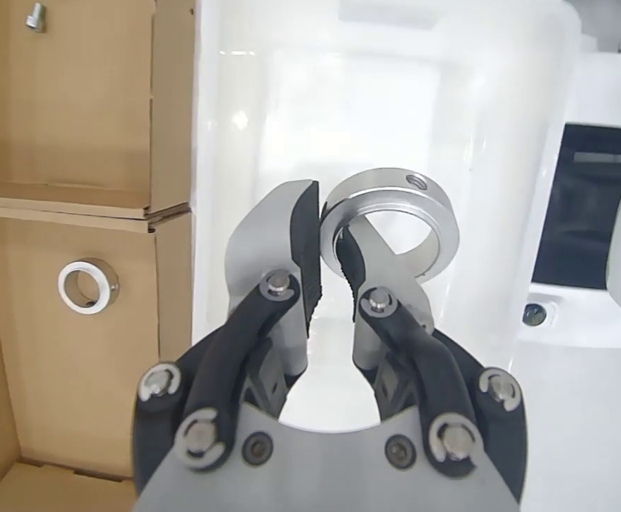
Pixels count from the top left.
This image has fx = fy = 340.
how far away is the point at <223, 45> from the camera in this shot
That's 25.0 cm.
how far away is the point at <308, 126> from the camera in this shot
That's 26.4 cm.
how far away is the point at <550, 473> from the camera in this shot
That's 122.0 cm.
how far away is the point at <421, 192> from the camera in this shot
That's 10.9 cm.
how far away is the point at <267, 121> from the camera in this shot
That's 26.5 cm.
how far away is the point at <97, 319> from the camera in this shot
That's 32.8 cm.
